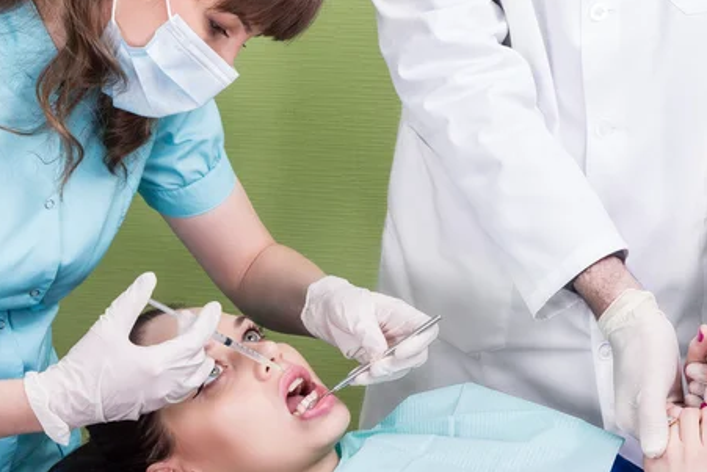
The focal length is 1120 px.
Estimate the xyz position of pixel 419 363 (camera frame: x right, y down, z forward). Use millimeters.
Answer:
(96, 185, 1644)

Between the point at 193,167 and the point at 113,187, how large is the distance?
0.57 ft

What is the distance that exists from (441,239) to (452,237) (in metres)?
0.02

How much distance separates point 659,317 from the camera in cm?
140

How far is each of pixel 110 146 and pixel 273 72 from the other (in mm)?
837

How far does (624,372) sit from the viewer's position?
1.40 m

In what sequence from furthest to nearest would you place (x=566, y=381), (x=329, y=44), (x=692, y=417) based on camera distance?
(x=329, y=44) → (x=566, y=381) → (x=692, y=417)

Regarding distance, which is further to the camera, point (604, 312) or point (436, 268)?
point (436, 268)

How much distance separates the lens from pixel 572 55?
154 cm

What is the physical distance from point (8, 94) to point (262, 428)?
22.4 inches

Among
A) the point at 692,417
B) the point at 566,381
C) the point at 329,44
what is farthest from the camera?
the point at 329,44

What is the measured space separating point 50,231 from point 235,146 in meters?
0.96

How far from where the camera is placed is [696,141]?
1550 mm

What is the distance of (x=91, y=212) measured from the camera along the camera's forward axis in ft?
5.09

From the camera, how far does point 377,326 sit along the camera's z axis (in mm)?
1647

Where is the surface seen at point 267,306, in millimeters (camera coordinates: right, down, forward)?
(-138, 113, 1806)

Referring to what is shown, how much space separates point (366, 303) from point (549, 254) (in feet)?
1.10

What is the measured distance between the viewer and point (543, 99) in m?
1.57

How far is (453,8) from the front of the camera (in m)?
1.50

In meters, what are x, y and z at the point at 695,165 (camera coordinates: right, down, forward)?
(0.47, -0.10, 1.56)

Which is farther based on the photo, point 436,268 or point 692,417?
point 436,268

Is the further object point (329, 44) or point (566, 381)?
point (329, 44)

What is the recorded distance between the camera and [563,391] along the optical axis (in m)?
1.67
